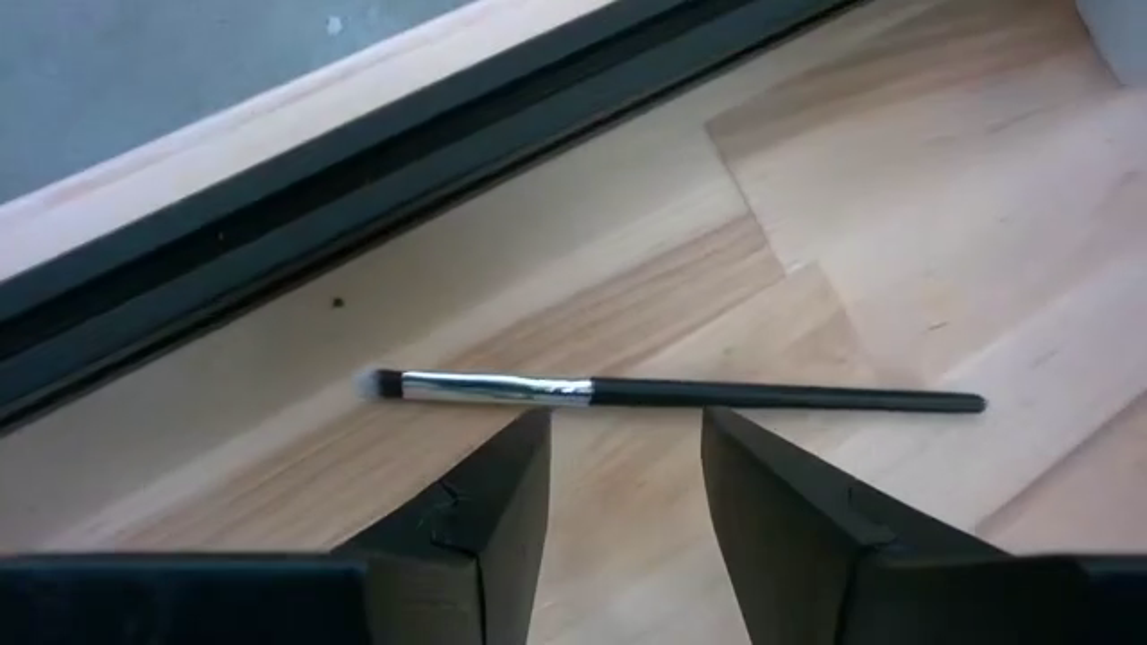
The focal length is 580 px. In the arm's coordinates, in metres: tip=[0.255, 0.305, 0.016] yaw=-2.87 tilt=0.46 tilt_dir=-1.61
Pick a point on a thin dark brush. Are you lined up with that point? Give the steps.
Thin dark brush: pixel (681, 393)
Spot straight below the gripper: (604, 420)
Gap right in the picture: about 0.018 m
Gap up in the picture: about 0.006 m
Picture right, in the arm's axes = (cos(yaw), sin(yaw)) = (cos(-2.87), sin(-2.87)) = (-0.963, -0.268)
Picture up, in the arm's axes = (-sin(yaw), cos(yaw)) = (0.268, -0.963)
Move = gap right * picture right + gap up * picture up = 0.018 * (-0.963, -0.268) + 0.006 * (0.268, -0.963) = (-0.016, -0.011) m
New position = tip + move = (0.255, 0.305) + (-0.016, -0.011) = (0.239, 0.294) m
Distance to move = sqrt((-0.016)^2 + (-0.011)^2) = 0.019 m
Lined up (within 0.02 m)? 0.019 < 0.02, so yes
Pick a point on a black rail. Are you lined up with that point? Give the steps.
Black rail: pixel (359, 180)
Spot straight below the gripper: (604, 420)
Gap right in the picture: about -0.053 m
Gap up in the picture: about 0.050 m
Picture right, in the arm's axes = (cos(yaw), sin(yaw)) = (cos(-2.87), sin(-2.87)) = (-0.963, -0.268)
Picture up, in the arm's axes = (-sin(yaw), cos(yaw)) = (0.268, -0.963)
Move = gap right * picture right + gap up * picture up = -0.053 * (-0.963, -0.268) + 0.050 * (0.268, -0.963) = (0.064, -0.034) m
New position = tip + move = (0.255, 0.305) + (0.064, -0.034) = (0.319, 0.271) m
Distance to move = sqrt(0.064^2 + (-0.034)^2) = 0.072 m
Lined up (within 0.02 m)? 0.072 >= 0.02, so no
